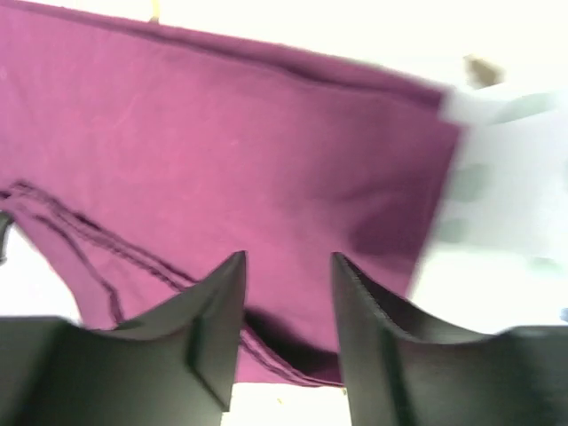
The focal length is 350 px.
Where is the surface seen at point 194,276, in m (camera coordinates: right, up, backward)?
(-0.075, -0.045, -0.273)

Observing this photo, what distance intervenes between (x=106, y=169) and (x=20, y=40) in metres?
0.095

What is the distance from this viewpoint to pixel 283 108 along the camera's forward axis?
0.473 ft

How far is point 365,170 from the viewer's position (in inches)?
5.41

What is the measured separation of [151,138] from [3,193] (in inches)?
14.40

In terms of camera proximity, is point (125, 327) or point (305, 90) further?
point (305, 90)

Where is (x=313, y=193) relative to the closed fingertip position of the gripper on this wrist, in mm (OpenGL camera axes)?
(12, 30, -10)

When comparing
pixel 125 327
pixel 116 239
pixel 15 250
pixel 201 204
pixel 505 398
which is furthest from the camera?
pixel 15 250

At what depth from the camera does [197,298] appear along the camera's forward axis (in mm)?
92

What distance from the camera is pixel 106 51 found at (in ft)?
0.606

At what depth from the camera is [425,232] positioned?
0.136 m

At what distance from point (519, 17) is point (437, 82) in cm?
2.5

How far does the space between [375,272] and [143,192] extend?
6.82 inches

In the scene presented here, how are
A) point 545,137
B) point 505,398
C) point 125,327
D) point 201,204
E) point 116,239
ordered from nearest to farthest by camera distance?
1. point 505,398
2. point 125,327
3. point 545,137
4. point 201,204
5. point 116,239

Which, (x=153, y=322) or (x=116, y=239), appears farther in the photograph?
(x=116, y=239)

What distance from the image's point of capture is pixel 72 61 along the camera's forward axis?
0.680 feet

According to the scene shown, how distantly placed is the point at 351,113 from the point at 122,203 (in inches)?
8.45

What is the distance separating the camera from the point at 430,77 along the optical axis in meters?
0.107

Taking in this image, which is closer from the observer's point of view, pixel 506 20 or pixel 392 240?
pixel 506 20

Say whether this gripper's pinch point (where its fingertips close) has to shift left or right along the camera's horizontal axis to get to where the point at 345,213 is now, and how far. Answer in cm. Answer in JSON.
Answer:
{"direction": "right", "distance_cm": 2.6}

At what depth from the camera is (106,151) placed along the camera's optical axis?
245 mm

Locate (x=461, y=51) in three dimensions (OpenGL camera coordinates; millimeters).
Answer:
(49, 48, -99)

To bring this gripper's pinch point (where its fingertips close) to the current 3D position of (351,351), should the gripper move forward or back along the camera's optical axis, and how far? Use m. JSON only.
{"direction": "back", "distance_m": 0.053}

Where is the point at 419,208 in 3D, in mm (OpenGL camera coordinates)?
(48, 4, -132)

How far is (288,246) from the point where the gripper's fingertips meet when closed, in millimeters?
40

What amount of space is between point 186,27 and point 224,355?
0.438 feet

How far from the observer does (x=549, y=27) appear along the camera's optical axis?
0.283 ft
